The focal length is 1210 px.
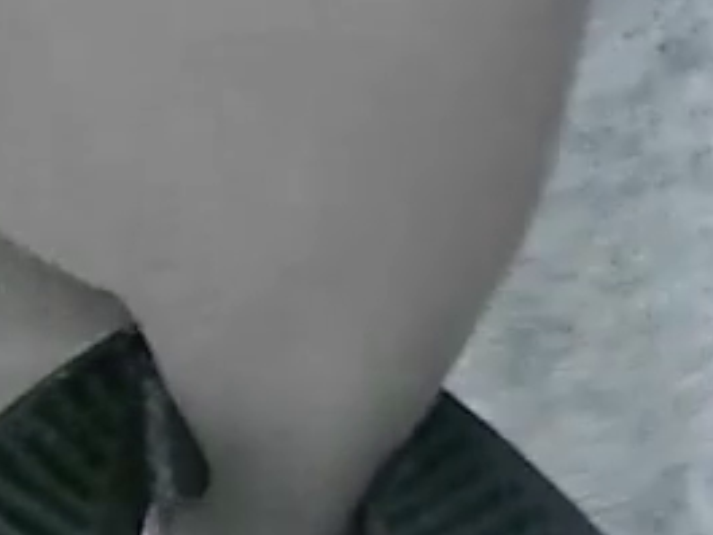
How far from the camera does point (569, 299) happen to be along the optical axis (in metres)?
0.181

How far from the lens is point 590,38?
16.1cm

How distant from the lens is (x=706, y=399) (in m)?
0.191

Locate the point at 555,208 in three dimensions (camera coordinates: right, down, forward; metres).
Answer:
(0.028, -0.008, 0.173)

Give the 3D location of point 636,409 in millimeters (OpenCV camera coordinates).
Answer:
(43, 22, 191)

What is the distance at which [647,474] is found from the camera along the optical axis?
0.197 metres

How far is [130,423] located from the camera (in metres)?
0.116

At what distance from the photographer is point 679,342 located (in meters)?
0.186

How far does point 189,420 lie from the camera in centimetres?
12.6

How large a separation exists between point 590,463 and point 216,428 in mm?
88

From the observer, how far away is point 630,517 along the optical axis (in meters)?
0.201

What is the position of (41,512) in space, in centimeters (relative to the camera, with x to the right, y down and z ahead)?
(-2.6, 2.0, 10.2)

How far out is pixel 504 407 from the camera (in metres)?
0.189
